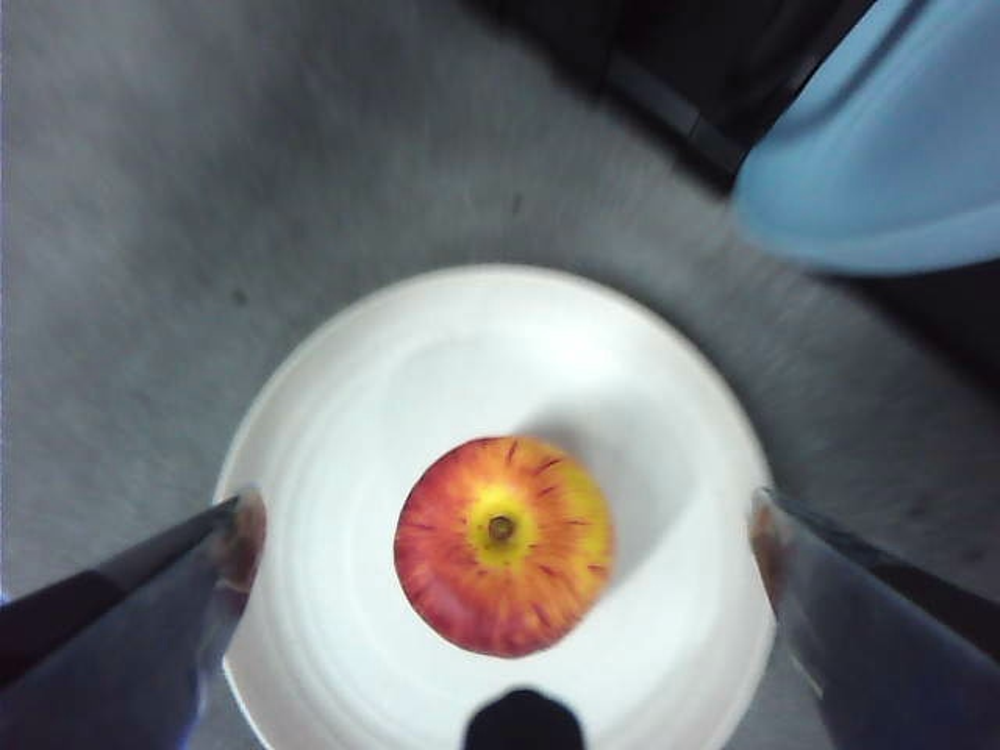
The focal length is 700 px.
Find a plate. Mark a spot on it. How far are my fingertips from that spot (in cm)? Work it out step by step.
Where the fingertips would meet: pixel (511, 508), depth ≈ 13.4 cm
Plate: pixel (471, 360), depth ≈ 27.9 cm
Ahead = object depth - fingertip depth = 27.9 - 13.4 = 14.5 cm
Right of the fingertips ≈ -1.6 cm
Down from the fingertips ≈ -3.1 cm
Total distance = √(ahead² + right² + down²) = √(14.5² + (-1.6)² + (-3.1)²) = 14.9 cm
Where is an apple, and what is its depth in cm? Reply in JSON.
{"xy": [500, 541], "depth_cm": 20.4}
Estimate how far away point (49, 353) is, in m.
0.301
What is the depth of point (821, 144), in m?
0.220
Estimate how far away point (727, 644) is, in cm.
24.4
